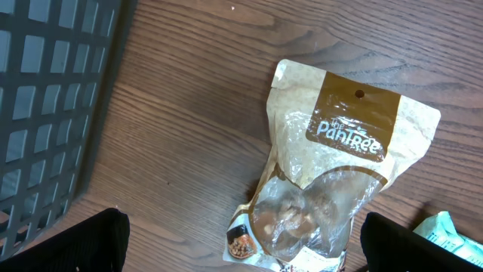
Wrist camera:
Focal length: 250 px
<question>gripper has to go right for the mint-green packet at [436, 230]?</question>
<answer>yes</answer>
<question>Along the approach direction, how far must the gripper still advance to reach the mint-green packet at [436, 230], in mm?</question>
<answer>94 mm</answer>
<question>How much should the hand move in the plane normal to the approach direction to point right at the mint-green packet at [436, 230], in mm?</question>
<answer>right by 180 mm, then down by 105 mm</answer>
